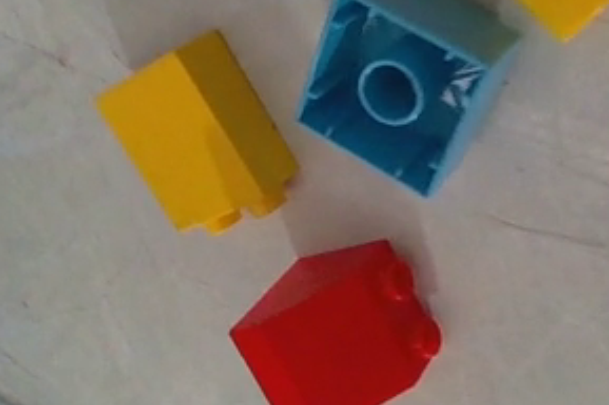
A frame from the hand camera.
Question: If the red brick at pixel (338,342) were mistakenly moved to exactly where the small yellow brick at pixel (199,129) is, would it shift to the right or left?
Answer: left

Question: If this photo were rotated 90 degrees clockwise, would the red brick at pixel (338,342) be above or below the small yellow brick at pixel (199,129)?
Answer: below

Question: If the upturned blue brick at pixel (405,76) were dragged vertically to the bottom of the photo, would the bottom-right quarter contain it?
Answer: yes

